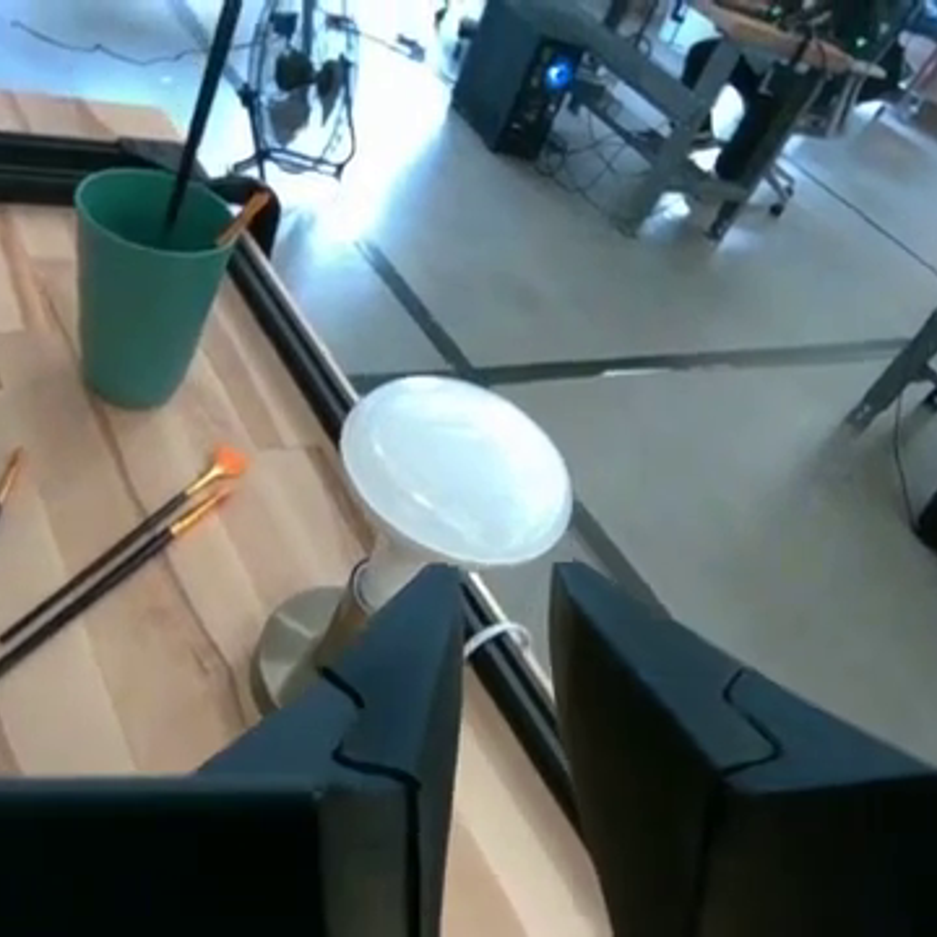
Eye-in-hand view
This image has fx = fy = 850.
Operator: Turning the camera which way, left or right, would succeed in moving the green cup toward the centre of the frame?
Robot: left
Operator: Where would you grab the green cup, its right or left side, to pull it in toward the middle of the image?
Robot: right
